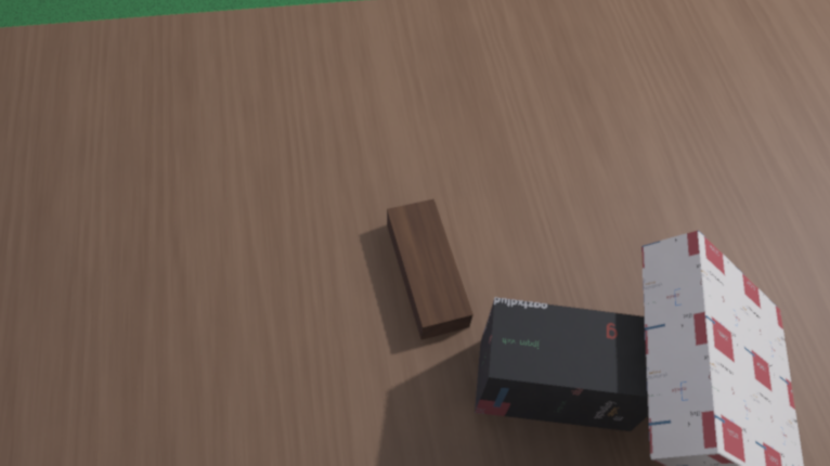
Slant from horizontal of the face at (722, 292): 44°
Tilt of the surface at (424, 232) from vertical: 90°
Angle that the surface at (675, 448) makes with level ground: 46°
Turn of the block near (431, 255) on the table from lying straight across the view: 74°
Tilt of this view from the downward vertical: 29°
